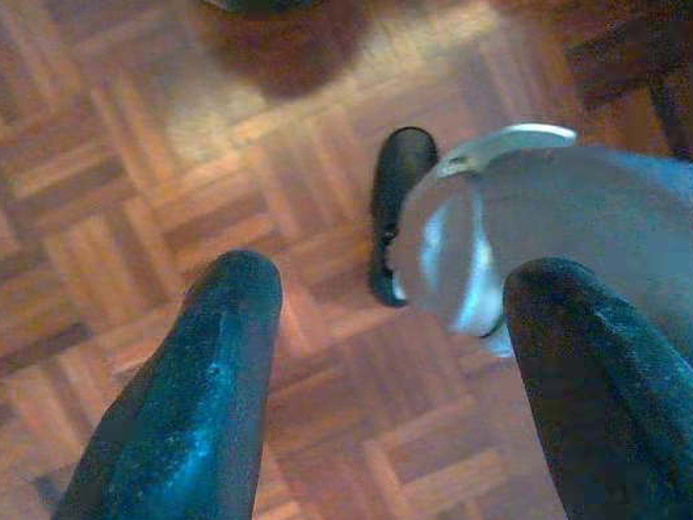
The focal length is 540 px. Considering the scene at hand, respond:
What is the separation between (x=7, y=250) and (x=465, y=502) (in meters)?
0.63

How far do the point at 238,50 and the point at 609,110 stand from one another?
1.398 ft

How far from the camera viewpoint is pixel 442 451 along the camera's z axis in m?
0.65

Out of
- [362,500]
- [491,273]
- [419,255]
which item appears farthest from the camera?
[362,500]

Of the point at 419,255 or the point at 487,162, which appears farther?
the point at 419,255

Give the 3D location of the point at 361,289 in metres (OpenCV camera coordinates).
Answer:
(0.016, 0.034, 0.622)

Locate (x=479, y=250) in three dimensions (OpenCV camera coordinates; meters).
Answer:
(0.060, -0.005, 0.239)

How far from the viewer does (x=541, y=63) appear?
58.7 cm

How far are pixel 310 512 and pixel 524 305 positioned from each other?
0.65 m

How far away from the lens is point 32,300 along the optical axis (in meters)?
0.62

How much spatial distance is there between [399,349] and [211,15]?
43.6 centimetres

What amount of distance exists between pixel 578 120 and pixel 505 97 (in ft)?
0.29

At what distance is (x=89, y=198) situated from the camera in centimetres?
60.2

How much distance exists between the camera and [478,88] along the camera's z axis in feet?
1.93

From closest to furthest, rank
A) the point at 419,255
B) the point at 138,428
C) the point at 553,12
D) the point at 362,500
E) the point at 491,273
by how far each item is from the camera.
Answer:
the point at 138,428
the point at 491,273
the point at 419,255
the point at 553,12
the point at 362,500

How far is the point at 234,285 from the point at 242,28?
1.858ft

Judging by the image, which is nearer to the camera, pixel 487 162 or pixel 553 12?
pixel 487 162

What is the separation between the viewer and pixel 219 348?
2.68 inches

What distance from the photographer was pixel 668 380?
6.3cm

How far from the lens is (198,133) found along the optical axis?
592 millimetres

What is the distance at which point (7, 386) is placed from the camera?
2.071 ft

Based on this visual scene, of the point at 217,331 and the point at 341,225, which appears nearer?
the point at 217,331

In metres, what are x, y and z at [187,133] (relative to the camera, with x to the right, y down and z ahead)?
(-0.180, -0.143, 0.592)
